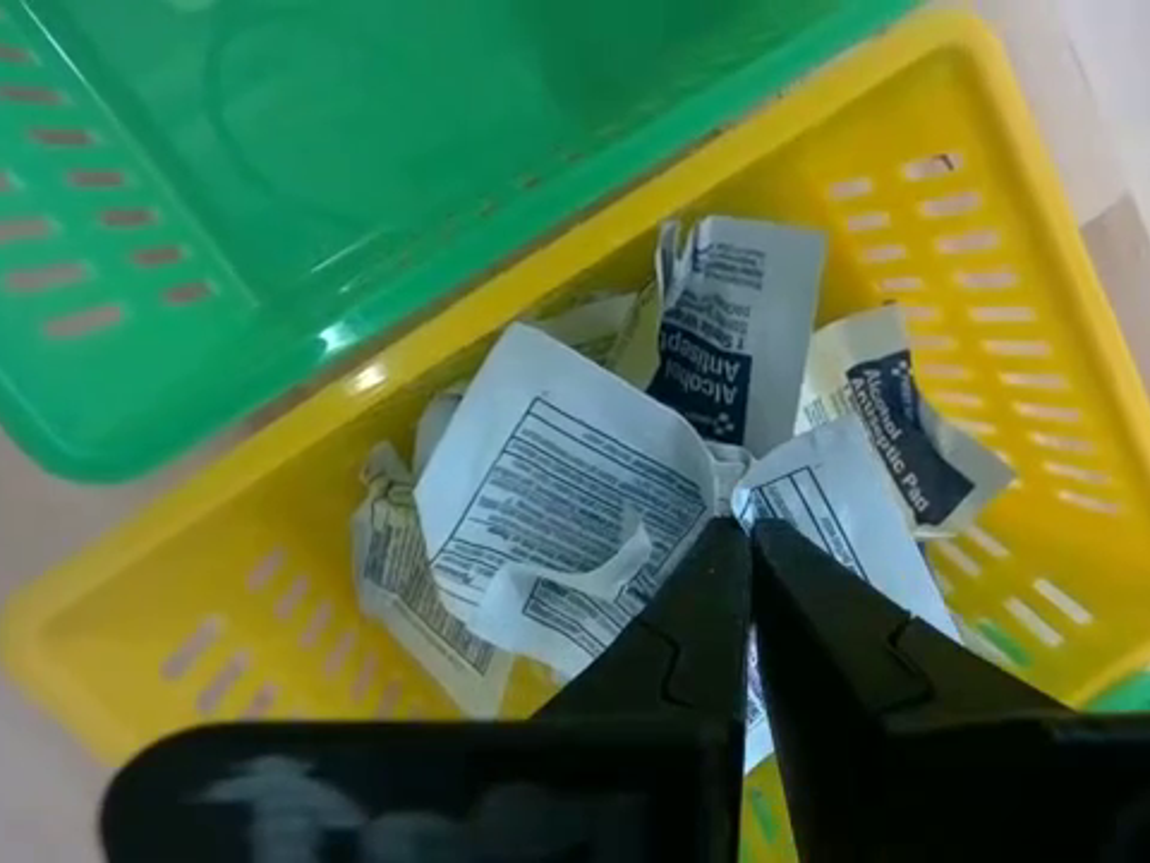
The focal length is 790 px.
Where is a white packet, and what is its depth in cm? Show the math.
Location: (734, 336)
Edges: (714, 440), (755, 221)
Size in pixels = √((755 - 714)² + (440 - 221)²) = 223 px
Actual size ≈ 3.7 cm
Depth = focal length · actual size / size in pixels = 790 · 3.7 / 223 = 13.1 cm
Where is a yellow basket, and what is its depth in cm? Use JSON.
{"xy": [197, 624], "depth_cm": 12.4}
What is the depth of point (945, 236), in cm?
13.8
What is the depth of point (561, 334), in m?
0.142
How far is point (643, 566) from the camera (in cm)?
12.8
